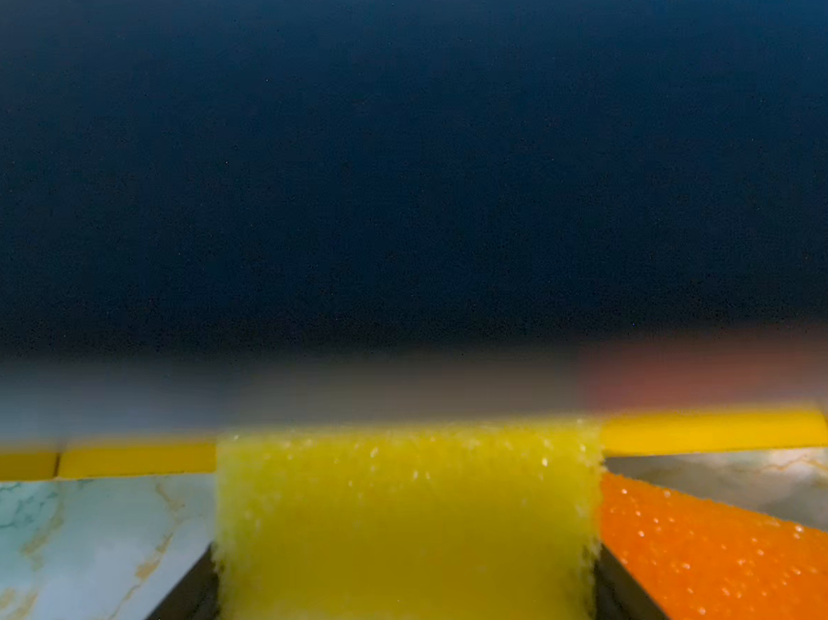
pre-approach end effector alignment for the yellow sponge located at x=405, y=519: right: 1 mm and up: 19 mm
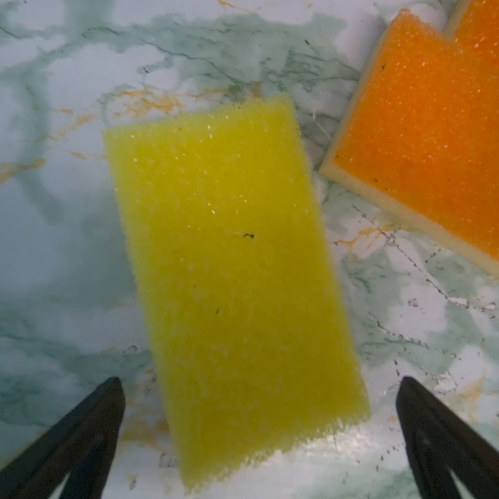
pre-approach end effector alignment for the flat yellow rectangular sponge located at x=230, y=285: left: 8 mm and up: 28 mm
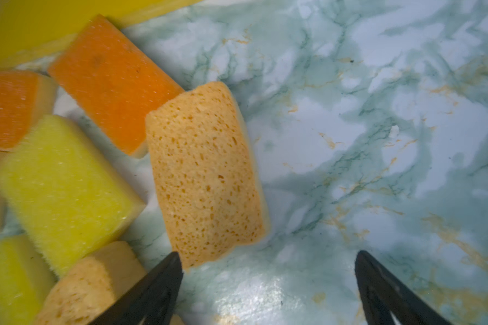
pre-approach end effector alignment for the tan sponge located at x=203, y=172: left: 40 mm and up: 24 mm
